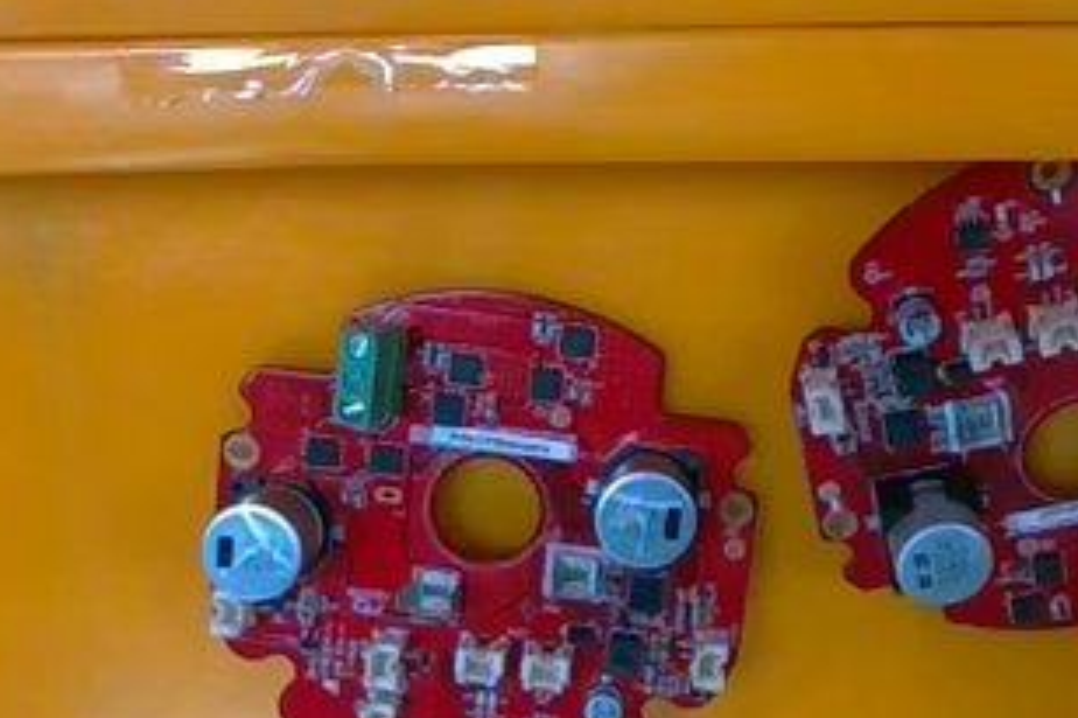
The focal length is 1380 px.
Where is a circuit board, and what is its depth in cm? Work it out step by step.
Pixel: (638, 555)
Endpoints: (223, 511), (746, 586)
Size in pixels = √((746 − 223)² + (586 − 511)²) = 528 px
True size ≈ 8.7 cm
Depth = focal length × true size / size in pixels = 1380 × 8.7 / 528 = 22.7 cm
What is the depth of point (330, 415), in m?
0.230
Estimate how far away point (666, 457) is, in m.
0.232
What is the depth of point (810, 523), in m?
0.242
